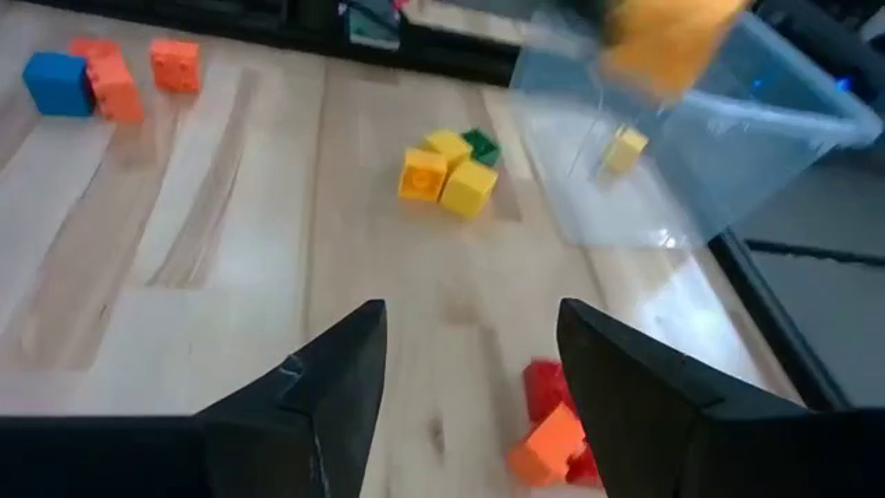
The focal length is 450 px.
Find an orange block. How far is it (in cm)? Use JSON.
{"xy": [173, 54], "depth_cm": 34.0}
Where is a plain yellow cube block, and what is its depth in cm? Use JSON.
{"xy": [447, 143], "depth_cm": 35.8}
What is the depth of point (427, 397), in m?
0.254
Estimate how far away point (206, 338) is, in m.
0.243
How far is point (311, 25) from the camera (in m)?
0.437
